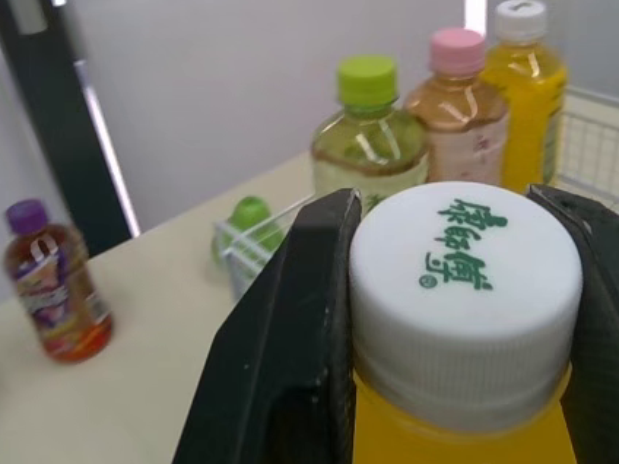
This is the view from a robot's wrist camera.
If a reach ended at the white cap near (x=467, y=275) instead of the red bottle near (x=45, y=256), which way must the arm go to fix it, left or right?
left

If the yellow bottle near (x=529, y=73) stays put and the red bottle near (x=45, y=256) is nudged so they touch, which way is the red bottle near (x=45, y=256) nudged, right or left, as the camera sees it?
right

